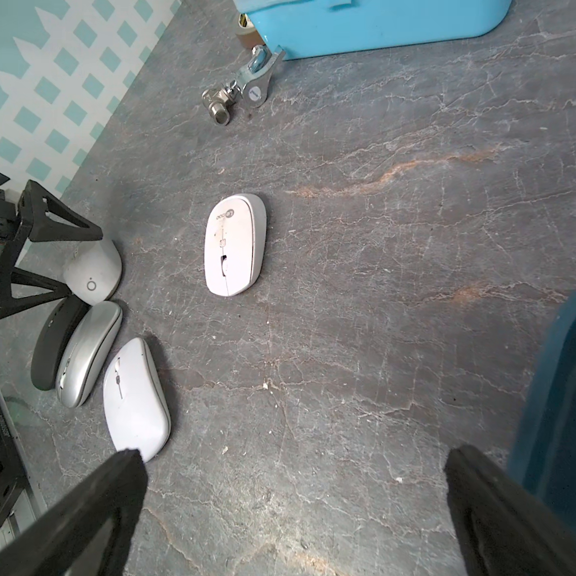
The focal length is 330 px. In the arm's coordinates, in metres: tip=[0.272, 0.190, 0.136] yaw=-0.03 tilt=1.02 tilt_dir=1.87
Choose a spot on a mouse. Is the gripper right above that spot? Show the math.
Mouse: at (135, 405)
Going straight down, the gripper lands at: (397, 472)
Error right in the image ≈ -0.210 m
Error up in the image ≈ 0.045 m
Image right, in the arm's axes = (cos(yaw), sin(yaw)) = (cos(-0.03), sin(-0.03)) = (1.000, -0.030)
Image up, in the arm's axes = (-sin(yaw), cos(yaw)) = (0.030, 1.000)
Move = error right × image right + error up × image up = -0.210 × (1.000, -0.030) + 0.045 × (0.030, 1.000) = (-0.209, 0.051) m
New position = tip + move = (0.272, 0.190) + (-0.209, 0.051) = (0.063, 0.241) m
Distance to move = √((-0.209)² + 0.051²) = 0.215 m
Lined up (within 0.02 m)? 0.215 ≥ 0.02, so no
